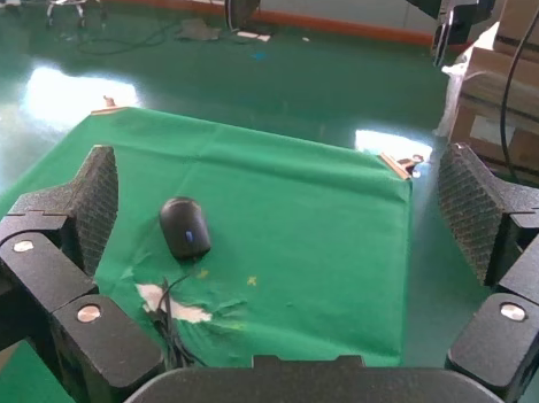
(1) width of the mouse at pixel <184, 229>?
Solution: 5.9 centimeters
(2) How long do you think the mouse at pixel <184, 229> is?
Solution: 8.4 centimeters
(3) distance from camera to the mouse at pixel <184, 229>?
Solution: 65.0 centimeters
